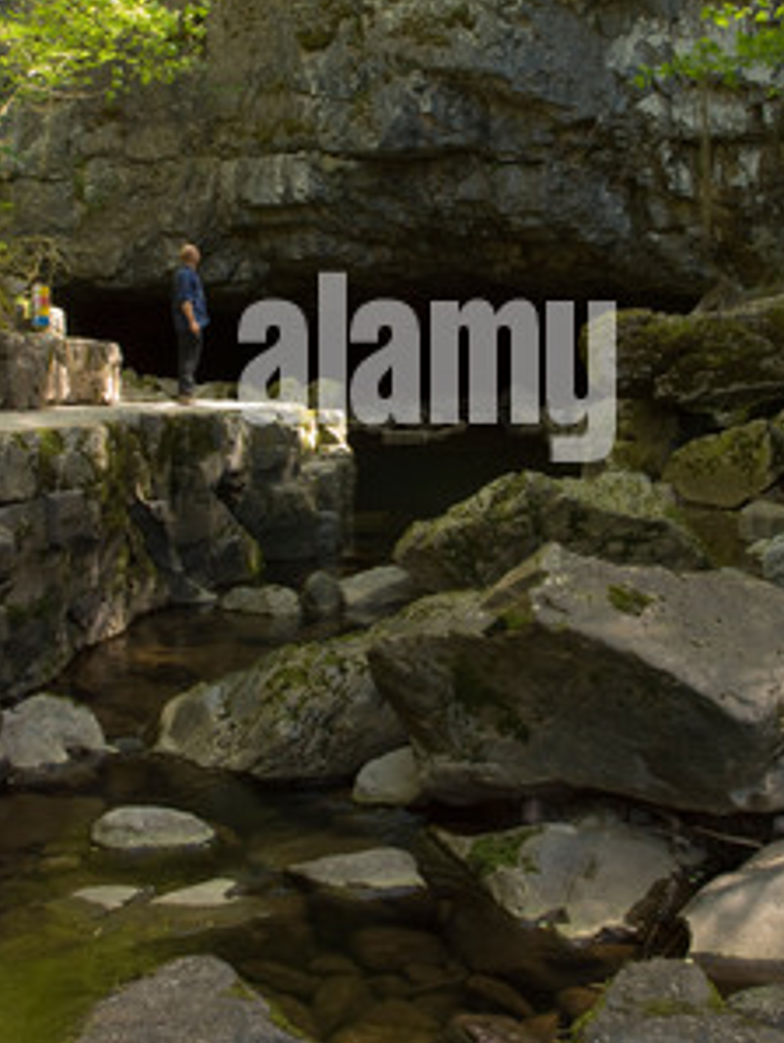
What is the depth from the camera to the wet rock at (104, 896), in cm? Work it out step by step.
Edges: (71, 894), (148, 894)
True size across the view ≈ 34.0 cm
Size in the image = 148 - 71 = 77 px
Focal length ≈ 1160 px
Distance = focal length · true size / size in the image = 1160 · 34.0 / 77 = 512.2 cm
